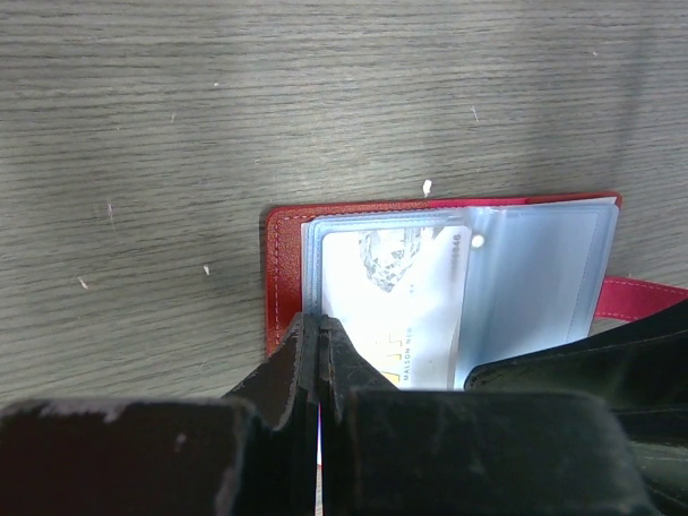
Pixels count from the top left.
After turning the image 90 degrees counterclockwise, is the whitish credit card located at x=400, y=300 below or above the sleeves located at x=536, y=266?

below

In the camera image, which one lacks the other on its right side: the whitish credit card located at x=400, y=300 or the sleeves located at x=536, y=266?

the sleeves

